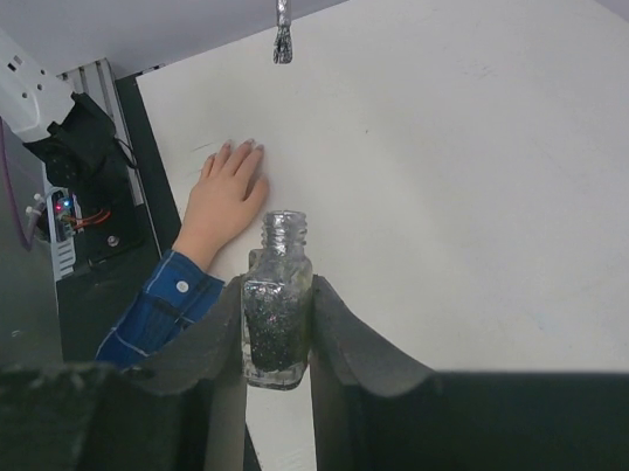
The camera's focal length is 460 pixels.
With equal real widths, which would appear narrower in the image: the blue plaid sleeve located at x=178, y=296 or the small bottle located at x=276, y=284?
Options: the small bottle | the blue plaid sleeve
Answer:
the blue plaid sleeve
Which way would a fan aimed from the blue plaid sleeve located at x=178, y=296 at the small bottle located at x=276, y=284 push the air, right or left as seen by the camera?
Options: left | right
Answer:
right
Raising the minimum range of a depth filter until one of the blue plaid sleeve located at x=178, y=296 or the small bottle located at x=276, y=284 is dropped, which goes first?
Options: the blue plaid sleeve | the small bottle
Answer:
the small bottle
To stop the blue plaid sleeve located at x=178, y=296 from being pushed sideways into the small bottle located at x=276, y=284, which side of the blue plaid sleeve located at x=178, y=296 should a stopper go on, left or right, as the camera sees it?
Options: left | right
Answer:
right
